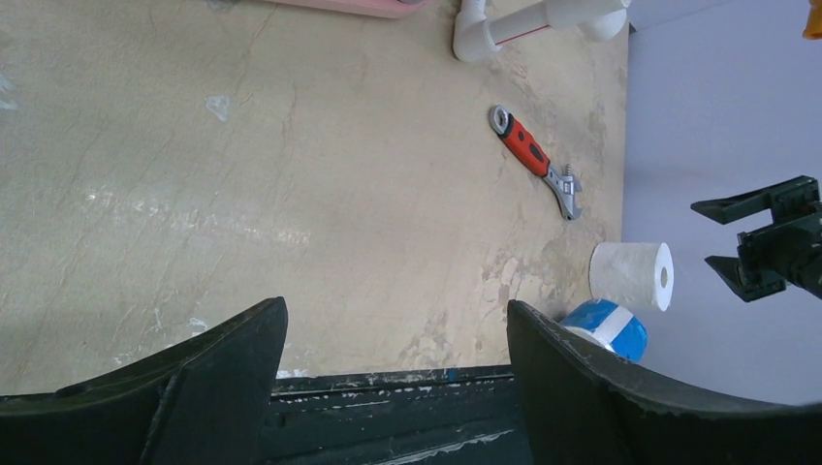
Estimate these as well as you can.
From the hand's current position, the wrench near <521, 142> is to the right.
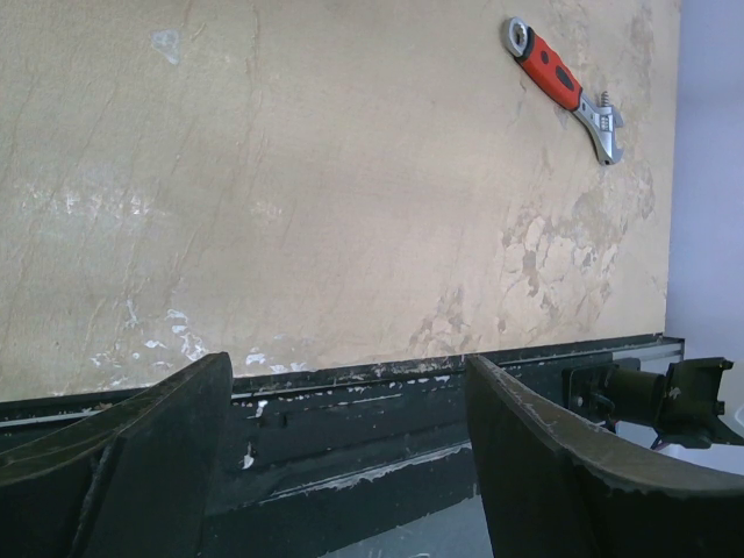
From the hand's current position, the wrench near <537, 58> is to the right.
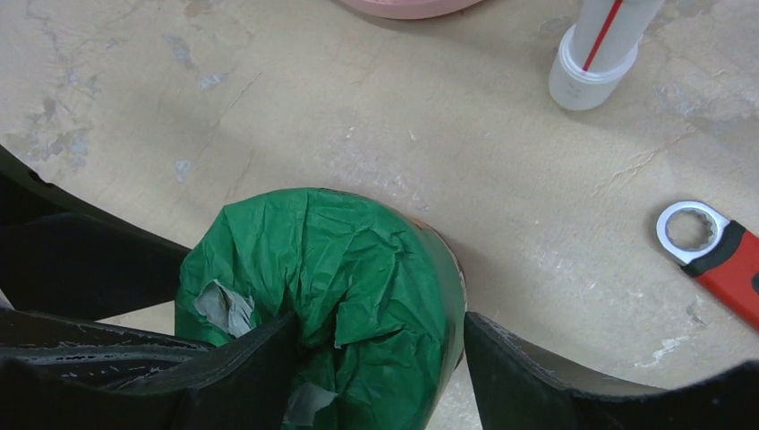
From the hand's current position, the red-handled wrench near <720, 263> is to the right.
